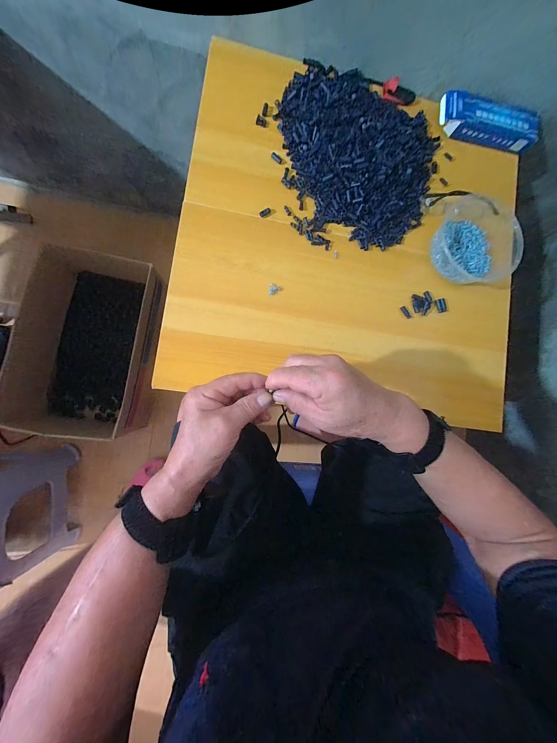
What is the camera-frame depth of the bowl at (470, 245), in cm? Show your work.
Opposite edges: (431, 240), (523, 240)
True size parallel to the image plane ≈ 16.0 cm
Apparent size = 523 − 431 = 92 px
Focal length ≈ 250 px
Distance = focal length × true size ÷ apparent size = 250 × 16.0 ÷ 92 = 43.5 cm
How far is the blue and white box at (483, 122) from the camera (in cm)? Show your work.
Opposite edges: (439, 110), (539, 135)
True size parallel to the image plane ≈ 18.5 cm
Apparent size = √((539 − 439)² + (135 − 110)²) = 103 px
Distance = focal length × true size ÷ apparent size = 250 × 18.5 ÷ 103 = 44.9 cm
